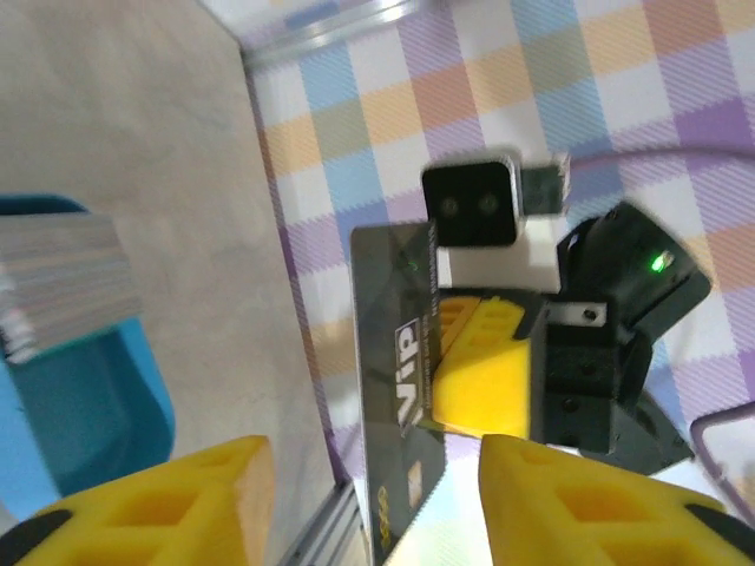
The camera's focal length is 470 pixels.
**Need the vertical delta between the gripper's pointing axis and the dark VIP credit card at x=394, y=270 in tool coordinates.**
0.023 m up

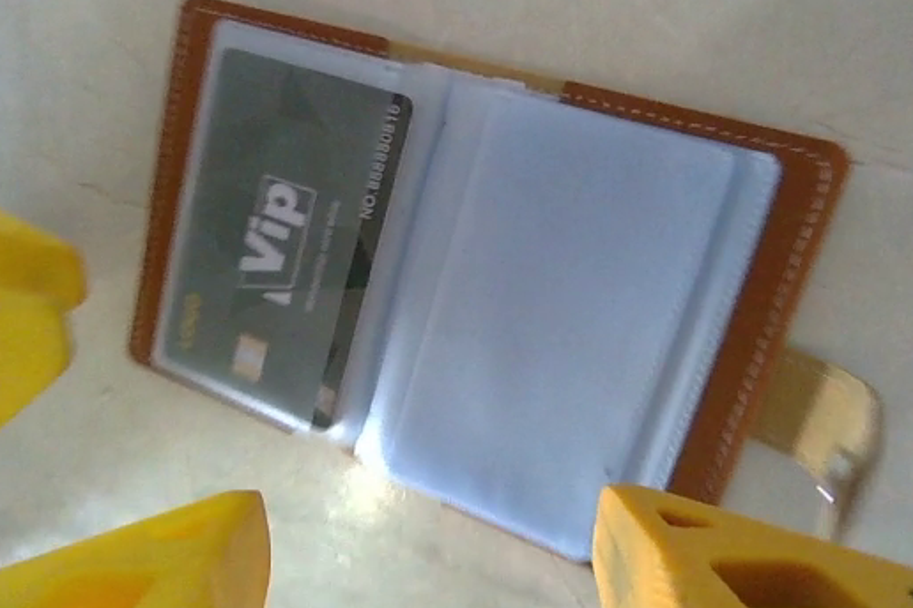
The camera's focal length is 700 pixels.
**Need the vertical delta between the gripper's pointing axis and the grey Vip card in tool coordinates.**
0.015 m up

